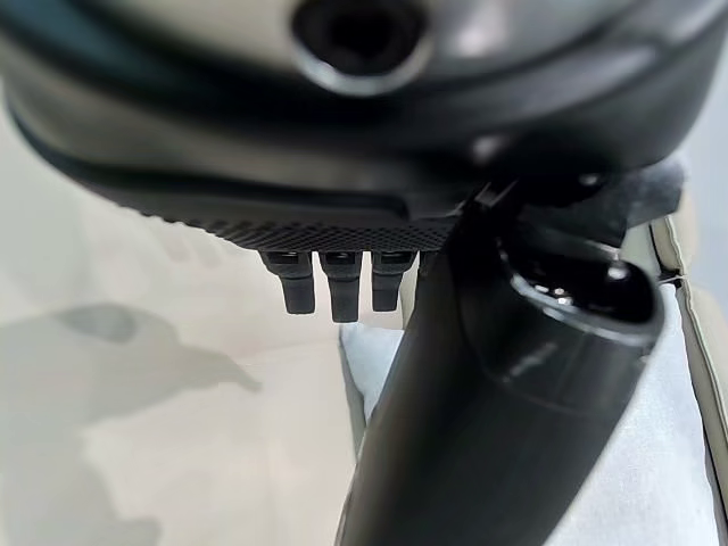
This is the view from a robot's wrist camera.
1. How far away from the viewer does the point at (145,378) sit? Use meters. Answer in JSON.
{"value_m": 0.223}
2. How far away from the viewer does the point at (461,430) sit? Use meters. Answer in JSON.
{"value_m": 0.074}
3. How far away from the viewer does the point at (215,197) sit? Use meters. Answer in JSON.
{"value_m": 0.064}
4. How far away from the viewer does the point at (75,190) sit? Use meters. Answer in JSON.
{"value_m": 0.208}
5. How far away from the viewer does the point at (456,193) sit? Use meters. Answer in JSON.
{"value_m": 0.069}
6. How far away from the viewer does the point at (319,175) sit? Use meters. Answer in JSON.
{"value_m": 0.059}
